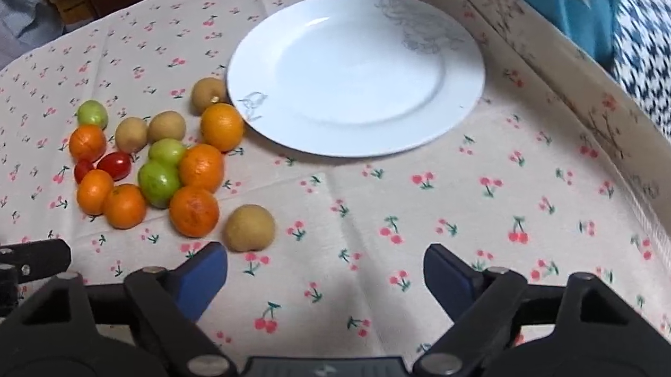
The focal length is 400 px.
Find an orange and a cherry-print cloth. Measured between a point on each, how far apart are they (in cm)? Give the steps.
Orange: at (195, 212), depth ~ 22.3 cm
Cherry-print cloth: at (557, 179), depth ~ 23.2 cm
Difference in the image plane ~ 23.3 cm
Depth difference = 23.2 - 22.3 = 0.9 cm
Total distance = sqrt(difference in the image plane**2 + depth difference**2) = sqrt(23.3**2 + 0.9**2) = 23.3 cm
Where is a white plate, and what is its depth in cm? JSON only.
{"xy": [354, 73], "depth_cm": 31.2}
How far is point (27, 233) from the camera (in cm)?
25.3
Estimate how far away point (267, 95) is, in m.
0.30
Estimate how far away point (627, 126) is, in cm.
19.8
